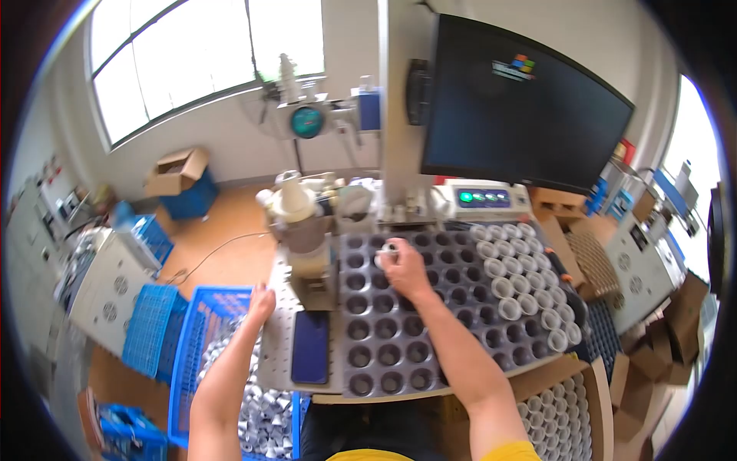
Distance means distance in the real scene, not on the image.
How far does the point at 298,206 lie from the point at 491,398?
414 mm

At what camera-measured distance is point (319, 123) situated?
1.672 ft

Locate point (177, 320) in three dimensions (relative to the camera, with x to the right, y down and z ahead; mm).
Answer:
(-1108, 461, 977)

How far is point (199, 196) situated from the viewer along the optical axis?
1.846m

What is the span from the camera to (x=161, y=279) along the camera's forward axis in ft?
4.181

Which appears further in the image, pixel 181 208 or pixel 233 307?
pixel 181 208

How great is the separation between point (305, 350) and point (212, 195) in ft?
6.858

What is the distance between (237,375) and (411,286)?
0.344 meters

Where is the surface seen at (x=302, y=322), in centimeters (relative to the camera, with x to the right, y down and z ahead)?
(-14.0, 17.5, 47.3)

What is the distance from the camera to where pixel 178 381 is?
0.632 m

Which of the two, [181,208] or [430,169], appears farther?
[181,208]

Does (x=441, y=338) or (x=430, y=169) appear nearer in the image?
(x=441, y=338)

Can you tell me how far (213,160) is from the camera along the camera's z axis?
69.15 inches

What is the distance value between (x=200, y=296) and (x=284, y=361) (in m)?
0.877

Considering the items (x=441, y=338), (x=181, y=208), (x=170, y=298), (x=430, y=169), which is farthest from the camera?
(x=181, y=208)

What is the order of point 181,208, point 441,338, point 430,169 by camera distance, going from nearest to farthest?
point 441,338, point 430,169, point 181,208

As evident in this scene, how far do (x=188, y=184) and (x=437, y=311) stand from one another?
2.308m

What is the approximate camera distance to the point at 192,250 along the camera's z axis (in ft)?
5.739

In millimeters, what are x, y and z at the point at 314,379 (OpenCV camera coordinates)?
(-103, 269, 393)

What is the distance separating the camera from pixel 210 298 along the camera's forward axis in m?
1.022

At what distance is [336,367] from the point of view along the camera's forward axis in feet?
1.313

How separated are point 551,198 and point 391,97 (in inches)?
92.42

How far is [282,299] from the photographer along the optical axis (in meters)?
0.520
